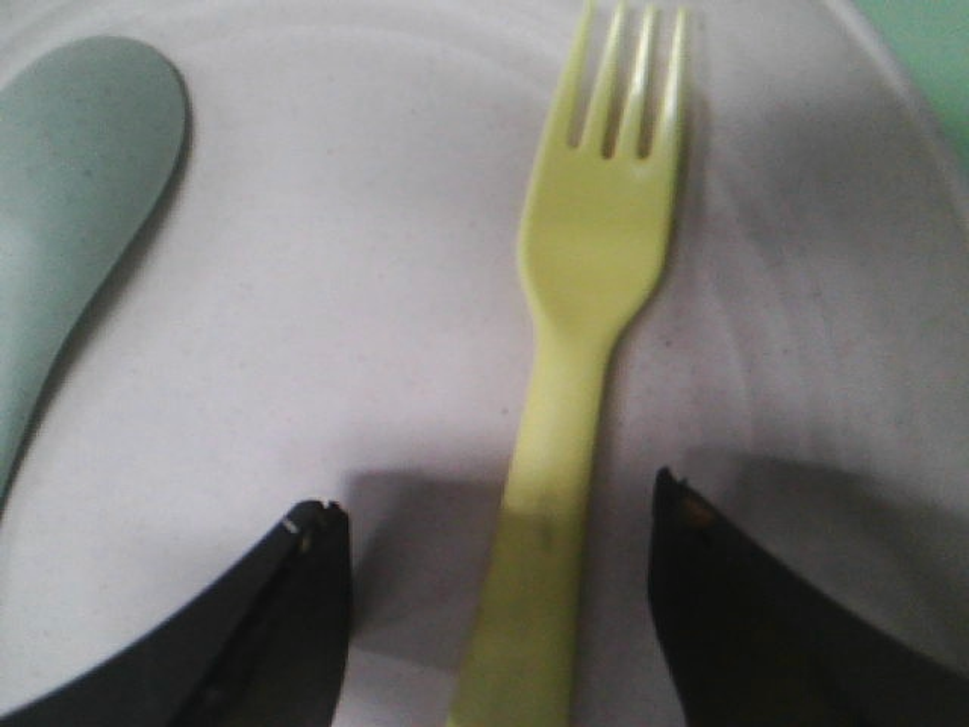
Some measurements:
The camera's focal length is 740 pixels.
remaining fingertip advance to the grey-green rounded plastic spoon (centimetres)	3.8
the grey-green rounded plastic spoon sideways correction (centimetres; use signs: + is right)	-7.1
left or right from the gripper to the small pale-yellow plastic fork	right
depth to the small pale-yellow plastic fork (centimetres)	12.7
